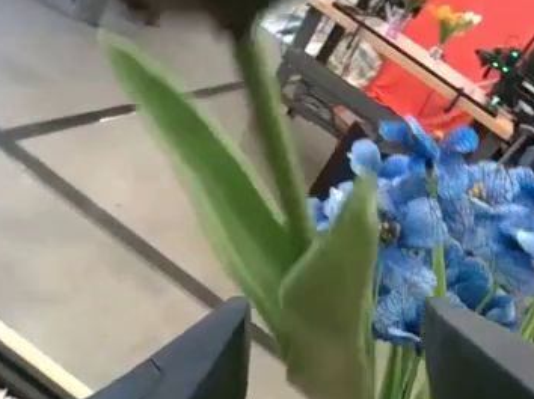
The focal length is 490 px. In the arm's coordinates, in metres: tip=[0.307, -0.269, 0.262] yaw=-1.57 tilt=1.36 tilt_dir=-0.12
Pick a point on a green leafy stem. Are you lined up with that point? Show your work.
Green leafy stem: at (291, 265)
Going straight down, the gripper lands at: (349, 321)
Gap right in the image ≈ -0.016 m
Gap up in the image ≈ 0.005 m
Image right, in the arm's axes = (cos(yaw), sin(yaw)) = (cos(-1.57), sin(-1.57)) = (0.001, -1.000)
Image up, in the arm's axes = (-sin(yaw), cos(yaw)) = (1.000, 0.001)
Move = gap right × image right + gap up × image up = -0.016 × (0.001, -1.000) + 0.005 × (1.000, 0.001) = (0.005, 0.016) m
Target = tip + move = (0.307, -0.269) + (0.005, 0.016) = (0.312, -0.253) m
Distance to move = √(0.005² + 0.016²) = 0.017 m
Lined up (within 0.02 m)? 0.017 < 0.02, so yes
